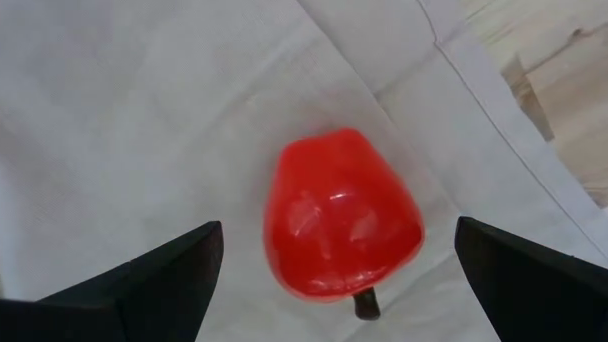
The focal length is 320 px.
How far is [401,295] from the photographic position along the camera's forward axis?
0.508ft

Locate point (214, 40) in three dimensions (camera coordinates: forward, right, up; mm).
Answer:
(125, -34, 50)

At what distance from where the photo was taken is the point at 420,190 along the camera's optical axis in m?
0.142

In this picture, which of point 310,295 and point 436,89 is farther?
point 436,89

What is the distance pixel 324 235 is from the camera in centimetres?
9.8

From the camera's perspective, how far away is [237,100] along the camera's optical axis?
5.17 inches

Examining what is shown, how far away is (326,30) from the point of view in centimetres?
12.6

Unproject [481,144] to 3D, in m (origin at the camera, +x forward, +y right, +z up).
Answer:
(0.138, 0.076, 0.011)

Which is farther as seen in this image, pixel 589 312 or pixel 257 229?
pixel 257 229

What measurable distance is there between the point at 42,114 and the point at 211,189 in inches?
2.91

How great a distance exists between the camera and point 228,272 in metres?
0.153

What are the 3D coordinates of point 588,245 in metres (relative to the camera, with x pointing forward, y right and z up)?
(0.149, 0.135, -0.035)

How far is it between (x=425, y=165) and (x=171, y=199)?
0.113 meters

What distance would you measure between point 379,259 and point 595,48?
127 mm

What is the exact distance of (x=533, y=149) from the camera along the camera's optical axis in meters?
0.139

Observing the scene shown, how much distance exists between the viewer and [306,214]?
3.92 inches

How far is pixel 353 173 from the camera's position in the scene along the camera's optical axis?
4.14 inches

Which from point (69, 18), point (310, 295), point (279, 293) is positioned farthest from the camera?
point (279, 293)

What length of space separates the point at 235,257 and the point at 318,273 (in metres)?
0.066

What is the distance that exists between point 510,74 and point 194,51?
129mm

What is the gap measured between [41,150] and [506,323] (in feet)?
0.587

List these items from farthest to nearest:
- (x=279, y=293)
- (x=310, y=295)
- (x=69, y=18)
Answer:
(x=279, y=293) > (x=69, y=18) > (x=310, y=295)
